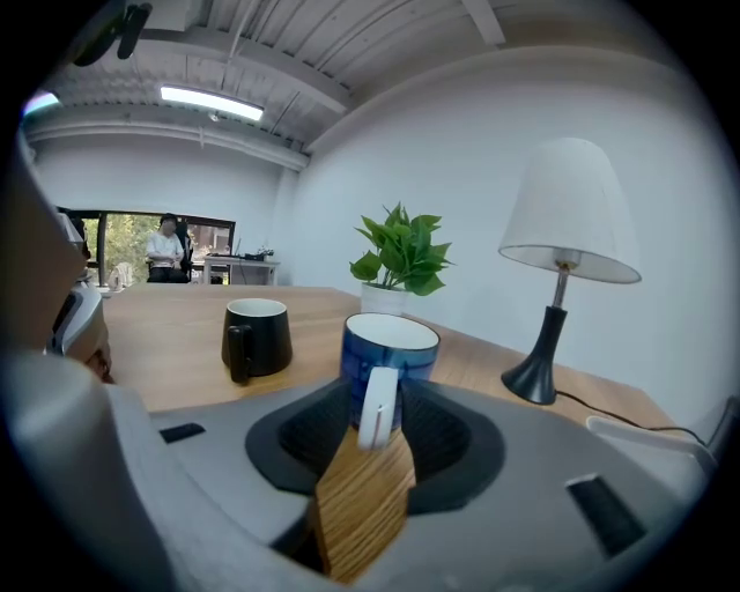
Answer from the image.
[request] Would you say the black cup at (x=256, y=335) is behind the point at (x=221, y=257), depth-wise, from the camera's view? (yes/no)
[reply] No
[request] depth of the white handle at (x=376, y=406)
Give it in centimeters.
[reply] 9.5
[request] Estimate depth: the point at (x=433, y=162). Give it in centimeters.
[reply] 98.5
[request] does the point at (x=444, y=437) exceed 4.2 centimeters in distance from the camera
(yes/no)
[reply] Yes
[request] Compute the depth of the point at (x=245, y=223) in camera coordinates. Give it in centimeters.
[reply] 240.1
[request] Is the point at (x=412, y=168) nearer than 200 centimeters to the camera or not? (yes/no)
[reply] Yes
